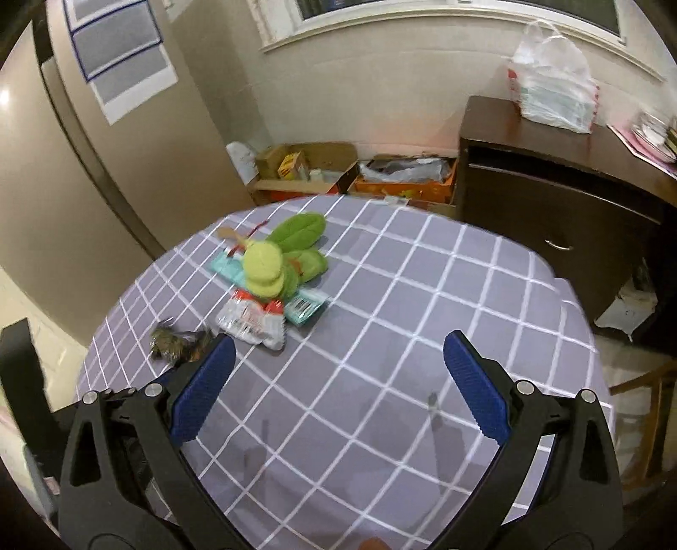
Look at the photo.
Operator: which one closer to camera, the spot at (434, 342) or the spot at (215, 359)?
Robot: The spot at (215, 359)
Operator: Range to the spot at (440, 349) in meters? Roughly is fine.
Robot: 0.15m
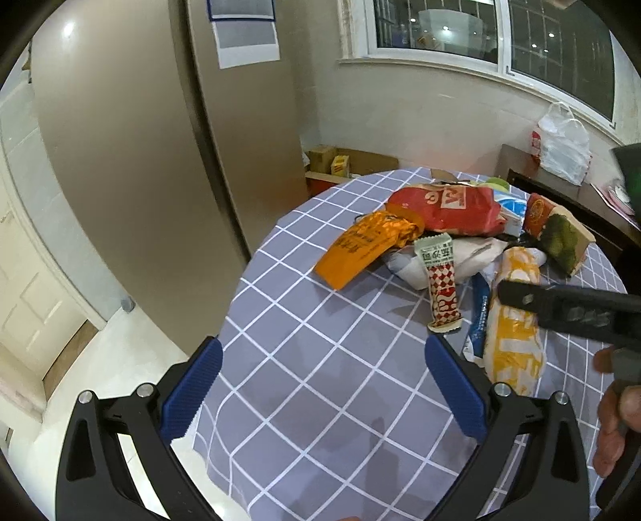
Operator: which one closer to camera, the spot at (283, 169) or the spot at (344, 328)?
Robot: The spot at (344, 328)
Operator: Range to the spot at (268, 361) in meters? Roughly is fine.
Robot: 0.17m
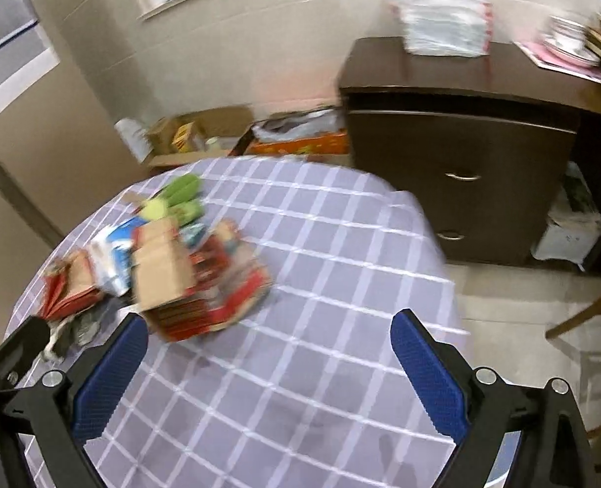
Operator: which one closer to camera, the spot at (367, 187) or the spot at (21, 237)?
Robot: The spot at (367, 187)
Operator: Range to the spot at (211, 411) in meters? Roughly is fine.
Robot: 0.19m
